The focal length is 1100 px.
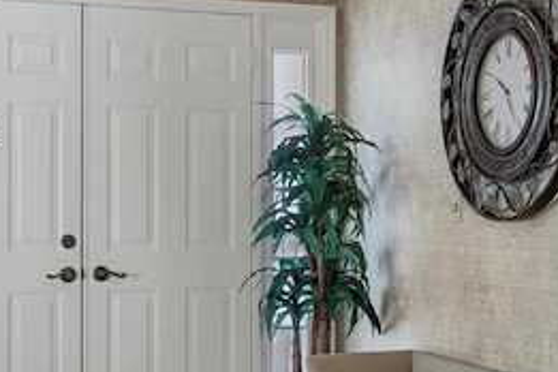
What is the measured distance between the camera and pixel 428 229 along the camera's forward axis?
16.0 feet

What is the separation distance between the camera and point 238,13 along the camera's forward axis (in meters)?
5.60

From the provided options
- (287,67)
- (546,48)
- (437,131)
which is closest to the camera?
(546,48)

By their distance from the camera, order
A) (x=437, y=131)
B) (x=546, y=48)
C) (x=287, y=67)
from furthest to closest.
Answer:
(x=287, y=67) > (x=437, y=131) > (x=546, y=48)

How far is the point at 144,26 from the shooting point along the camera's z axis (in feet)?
17.9

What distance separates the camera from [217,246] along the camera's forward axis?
5.57 meters

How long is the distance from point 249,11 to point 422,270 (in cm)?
163

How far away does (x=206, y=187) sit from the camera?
5555 millimetres

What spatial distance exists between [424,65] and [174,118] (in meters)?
1.32

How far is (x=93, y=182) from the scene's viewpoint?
17.6 feet

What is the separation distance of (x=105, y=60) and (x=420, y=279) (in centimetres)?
185

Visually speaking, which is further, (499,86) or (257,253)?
(257,253)

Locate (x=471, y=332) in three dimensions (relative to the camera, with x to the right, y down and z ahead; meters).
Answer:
(0.79, 0.60, 4.51)

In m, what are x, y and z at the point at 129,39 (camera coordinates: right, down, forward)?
(-0.73, -0.71, 5.43)

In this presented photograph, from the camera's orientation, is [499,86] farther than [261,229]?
No

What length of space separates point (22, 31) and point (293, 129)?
1.43 metres

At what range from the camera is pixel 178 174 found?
551cm

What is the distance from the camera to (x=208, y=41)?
5.55 metres

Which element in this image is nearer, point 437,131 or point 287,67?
point 437,131

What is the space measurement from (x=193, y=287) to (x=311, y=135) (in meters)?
1.02

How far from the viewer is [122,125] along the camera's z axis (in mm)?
5430

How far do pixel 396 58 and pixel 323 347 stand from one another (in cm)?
140

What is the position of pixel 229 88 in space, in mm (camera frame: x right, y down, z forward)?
(-246, -488, 5595)
